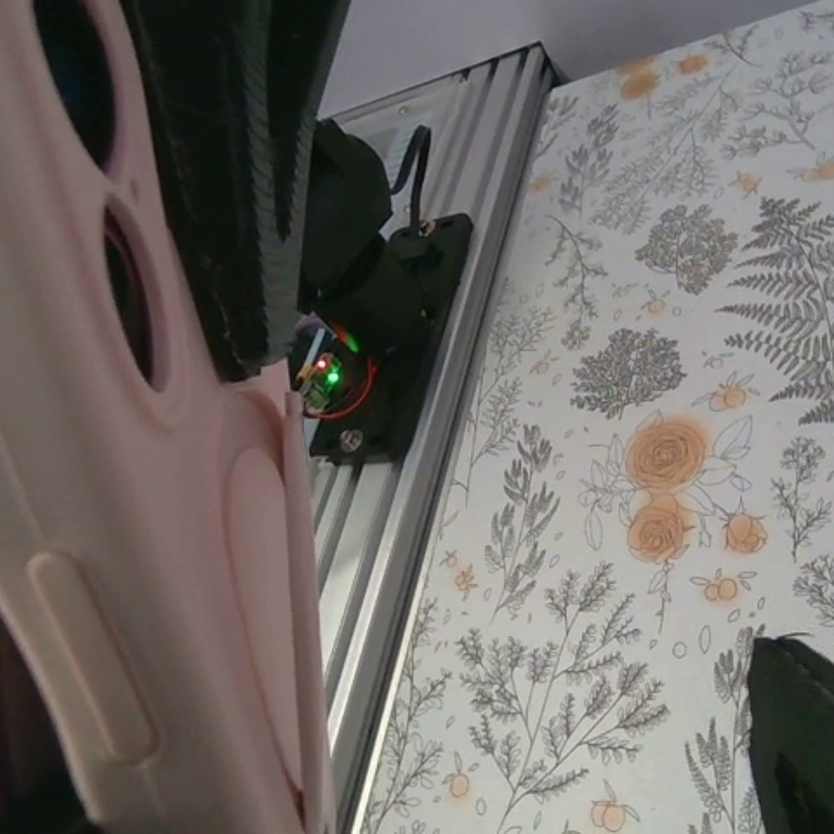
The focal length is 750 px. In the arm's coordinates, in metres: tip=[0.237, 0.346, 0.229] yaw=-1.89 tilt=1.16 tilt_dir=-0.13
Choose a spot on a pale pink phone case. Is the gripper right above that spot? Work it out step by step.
Pale pink phone case: pixel (122, 482)
Spot straight below the gripper: (516, 689)
Offset right in the image: about -0.001 m
Offset up in the image: about -0.006 m, after correcting for the viewing angle (in raw pixels, the point is above the landing spot)
Image right, in the arm's axes = (cos(yaw), sin(yaw)) = (cos(-1.89), sin(-1.89)) = (-0.314, -0.949)
Image up, in the arm's axes = (-sin(yaw), cos(yaw)) = (0.949, -0.314)
Move = offset right * image right + offset up * image up = -0.001 * (-0.314, -0.949) + (-0.006) * (0.949, -0.314) = (-0.005, 0.003) m
Goal = tip + move = (0.237, 0.346) + (-0.005, 0.003) = (0.232, 0.349) m
Distance to move = sqrt((-0.005)^2 + 0.003^2) = 0.006 m
Lined up (within 0.02 m)? 0.006 < 0.02, so yes
